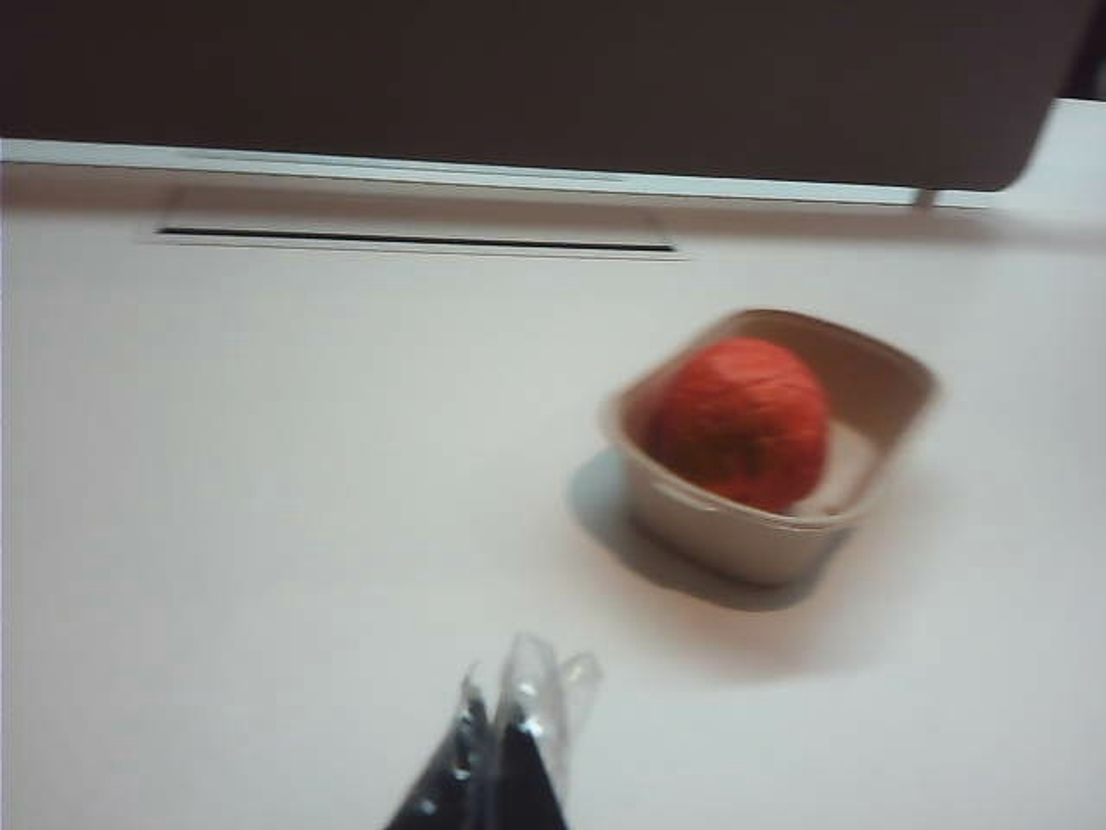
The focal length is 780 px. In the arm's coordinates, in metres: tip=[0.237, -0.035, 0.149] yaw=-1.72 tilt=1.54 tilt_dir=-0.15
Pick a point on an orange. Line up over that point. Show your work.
Orange: pixel (742, 421)
Going straight down, the gripper lands: below the picture
Offset right in the picture ≈ 0.083 m
Offset up in the picture ≈ 0.206 m
Picture right, in the arm's axes = (cos(yaw), sin(yaw)) = (cos(-1.72), sin(-1.72)) = (-0.149, -0.989)
Picture up, in the arm's axes = (-sin(yaw), cos(yaw)) = (0.989, -0.149)
Move = offset right * picture right + offset up * picture up = 0.083 * (-0.149, -0.989) + 0.206 * (0.989, -0.149) = (0.191, -0.113) m
New position = tip + move = (0.237, -0.035) + (0.191, -0.113) = (0.428, -0.148) m
Distance to move = sqrt(0.191^2 + (-0.113)^2) = 0.222 m
Lined up before the move (within 0.02 m)? 0.222 >= 0.02, so no
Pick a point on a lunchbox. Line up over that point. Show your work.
Lunchbox: pixel (899, 370)
Going straight down, the gripper lands: below the picture
Offset right in the picture ≈ 0.184 m
Offset up in the picture ≈ 0.298 m
Picture right, in the arm's axes = (cos(yaw), sin(yaw)) = (cos(-1.72), sin(-1.72)) = (-0.149, -0.989)
Picture up, in the arm's axes = (-sin(yaw), cos(yaw)) = (0.989, -0.149)
Move = offset right * picture right + offset up * picture up = 0.184 * (-0.149, -0.989) + 0.298 * (0.989, -0.149) = (0.267, -0.226) m
New position = tip + move = (0.237, -0.035) + (0.267, -0.226) = (0.504, -0.261) m
Distance to move = sqrt(0.267^2 + (-0.226)^2) = 0.350 m
Lined up before the move (within 0.02 m)? 0.350 >= 0.02, so no
